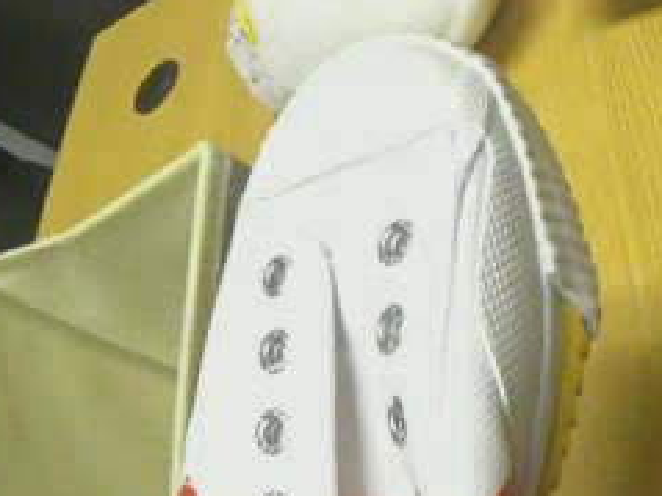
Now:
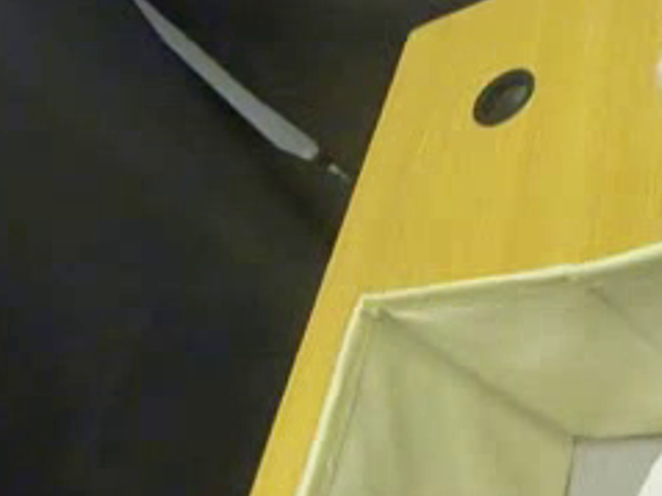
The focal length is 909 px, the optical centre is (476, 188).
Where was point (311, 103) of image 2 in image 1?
[38, 114]
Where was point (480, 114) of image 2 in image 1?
[140, 105]
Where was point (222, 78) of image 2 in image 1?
out of view
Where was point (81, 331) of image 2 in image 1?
out of view
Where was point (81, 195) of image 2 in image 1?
out of view
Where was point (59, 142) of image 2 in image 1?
out of view
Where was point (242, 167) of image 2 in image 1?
out of view
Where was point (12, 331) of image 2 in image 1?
out of view
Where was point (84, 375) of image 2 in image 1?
out of view
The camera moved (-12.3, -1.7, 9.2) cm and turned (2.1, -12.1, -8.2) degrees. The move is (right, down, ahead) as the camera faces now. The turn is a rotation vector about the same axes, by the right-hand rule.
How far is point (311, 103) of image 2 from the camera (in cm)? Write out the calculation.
Same point in image 1: (38, 114)
Lens distortion: too large to triangulate
Estimated depth ≈ 110.9 cm
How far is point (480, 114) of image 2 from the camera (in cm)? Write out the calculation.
Same point in image 1: (140, 105)
Lens distortion: too large to triangulate
Estimated depth ≈ 70.6 cm
